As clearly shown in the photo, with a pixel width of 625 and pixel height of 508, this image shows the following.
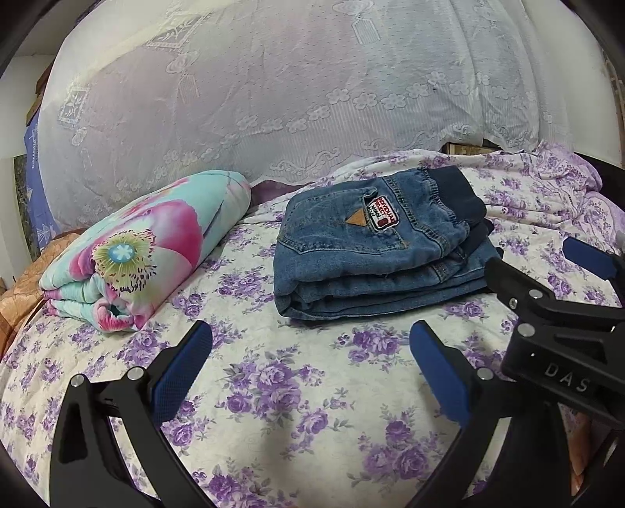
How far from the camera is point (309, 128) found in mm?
485

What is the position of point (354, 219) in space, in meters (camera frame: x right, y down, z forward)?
(0.047, -0.039, 0.248)

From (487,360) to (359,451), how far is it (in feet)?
0.39

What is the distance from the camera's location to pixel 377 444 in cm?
11.2

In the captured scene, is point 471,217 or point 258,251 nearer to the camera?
point 471,217

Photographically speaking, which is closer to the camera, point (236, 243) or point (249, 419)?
point (249, 419)

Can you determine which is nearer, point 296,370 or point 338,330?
point 296,370

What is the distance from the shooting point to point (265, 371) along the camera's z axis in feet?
0.60

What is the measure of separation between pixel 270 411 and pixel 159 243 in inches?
9.57

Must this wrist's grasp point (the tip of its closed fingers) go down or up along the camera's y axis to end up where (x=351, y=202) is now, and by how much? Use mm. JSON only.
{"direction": "up", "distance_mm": 96}

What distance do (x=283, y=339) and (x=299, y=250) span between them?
0.276 feet

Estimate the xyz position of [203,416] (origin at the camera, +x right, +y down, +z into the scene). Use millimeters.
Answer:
(-82, 123, 142)

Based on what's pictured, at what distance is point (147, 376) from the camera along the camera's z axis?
6.2cm

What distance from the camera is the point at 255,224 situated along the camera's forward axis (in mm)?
475

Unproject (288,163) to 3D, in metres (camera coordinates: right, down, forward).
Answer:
(-0.051, -0.221, 0.538)

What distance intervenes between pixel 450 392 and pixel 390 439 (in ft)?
0.27

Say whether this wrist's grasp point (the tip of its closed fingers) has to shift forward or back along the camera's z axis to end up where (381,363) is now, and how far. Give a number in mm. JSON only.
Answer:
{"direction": "forward", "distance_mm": 41}

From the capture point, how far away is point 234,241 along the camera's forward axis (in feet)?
1.39

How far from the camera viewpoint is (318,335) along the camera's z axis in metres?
0.21

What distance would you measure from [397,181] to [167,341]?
314 millimetres

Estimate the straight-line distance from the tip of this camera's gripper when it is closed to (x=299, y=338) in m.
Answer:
0.09

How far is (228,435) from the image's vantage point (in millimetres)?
129

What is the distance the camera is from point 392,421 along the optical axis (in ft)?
0.41

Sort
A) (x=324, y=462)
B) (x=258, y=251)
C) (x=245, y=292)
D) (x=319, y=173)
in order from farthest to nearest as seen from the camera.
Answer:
(x=319, y=173), (x=258, y=251), (x=245, y=292), (x=324, y=462)

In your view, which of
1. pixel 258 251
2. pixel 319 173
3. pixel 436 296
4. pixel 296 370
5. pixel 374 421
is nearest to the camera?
pixel 374 421

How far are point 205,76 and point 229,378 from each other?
624 millimetres

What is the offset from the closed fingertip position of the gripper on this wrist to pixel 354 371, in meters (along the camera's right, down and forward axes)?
(0.035, 0.054, 0.040)
